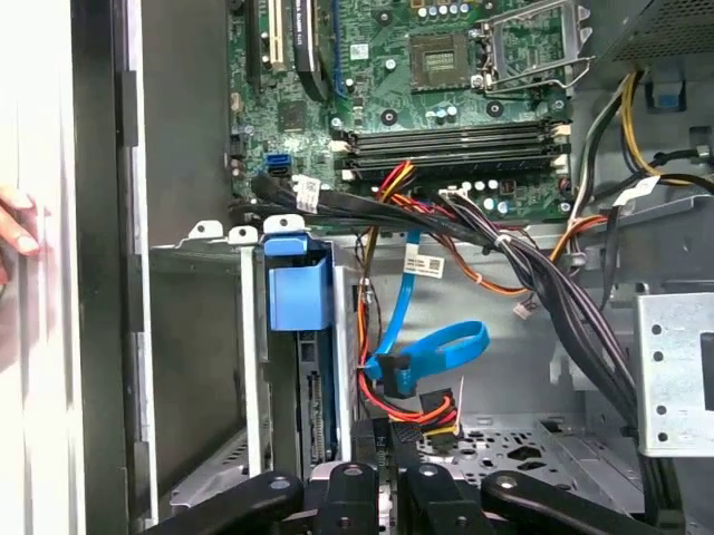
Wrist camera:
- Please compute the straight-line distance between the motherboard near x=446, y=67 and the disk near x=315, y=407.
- 256 mm.
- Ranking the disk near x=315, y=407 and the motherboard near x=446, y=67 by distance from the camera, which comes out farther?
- The motherboard.
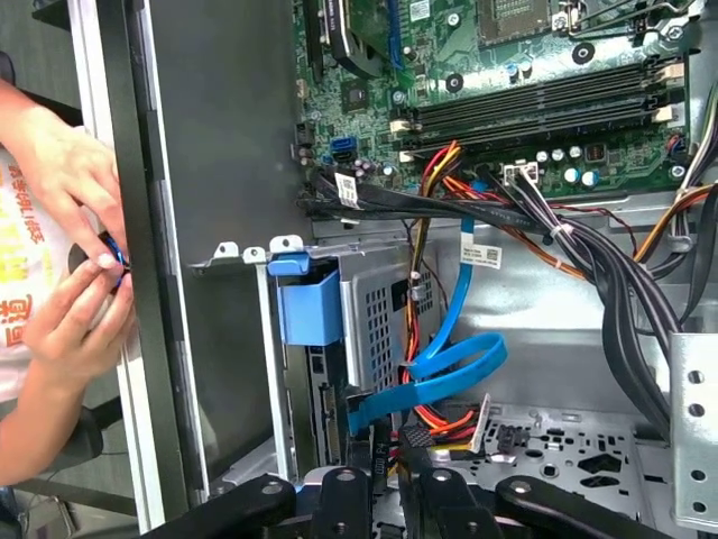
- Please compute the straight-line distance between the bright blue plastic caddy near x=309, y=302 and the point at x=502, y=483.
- 107 mm.
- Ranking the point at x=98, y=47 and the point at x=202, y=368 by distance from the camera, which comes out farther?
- The point at x=98, y=47.
